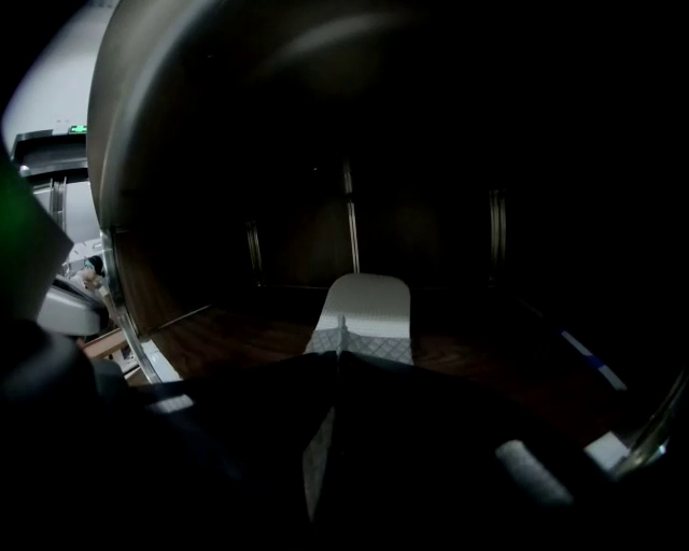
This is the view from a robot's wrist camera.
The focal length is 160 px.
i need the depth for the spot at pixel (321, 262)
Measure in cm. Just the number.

46.7

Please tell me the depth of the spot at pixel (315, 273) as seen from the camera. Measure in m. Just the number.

0.480

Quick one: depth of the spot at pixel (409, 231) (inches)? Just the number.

14.7

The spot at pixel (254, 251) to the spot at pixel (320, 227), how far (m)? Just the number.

0.273

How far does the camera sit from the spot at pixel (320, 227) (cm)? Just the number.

44.5

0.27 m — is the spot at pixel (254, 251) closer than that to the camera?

no

